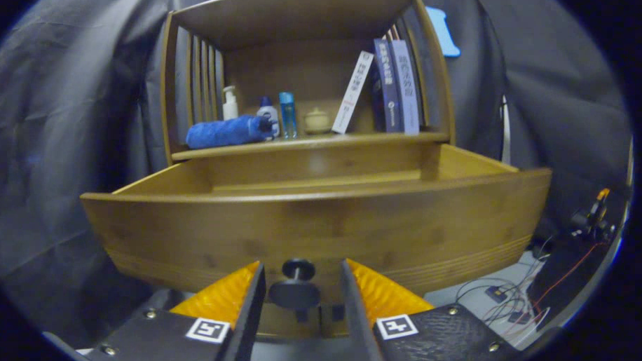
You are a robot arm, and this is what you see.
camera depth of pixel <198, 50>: 44.3 centimetres
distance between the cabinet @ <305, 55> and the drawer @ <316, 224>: 69.2 centimetres
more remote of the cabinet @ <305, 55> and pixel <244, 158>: the cabinet @ <305, 55>
